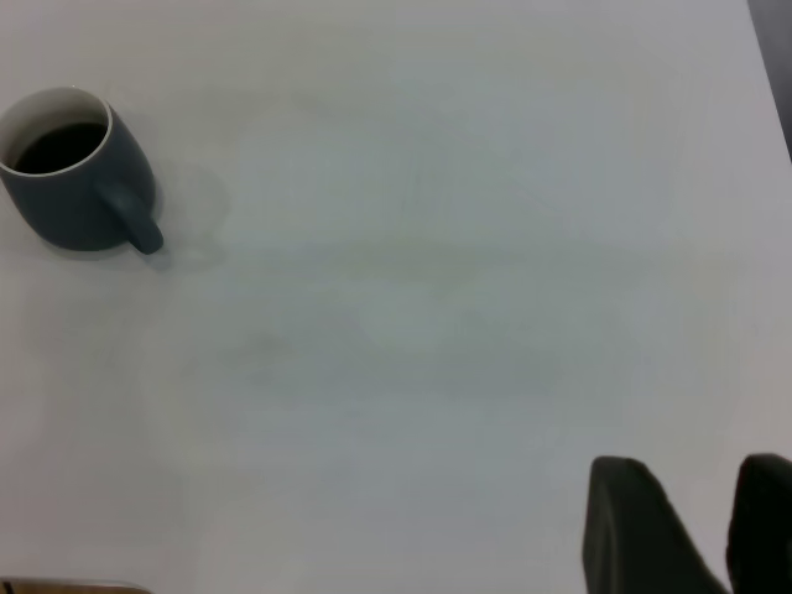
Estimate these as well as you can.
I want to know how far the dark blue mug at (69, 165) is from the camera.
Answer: about 0.535 metres
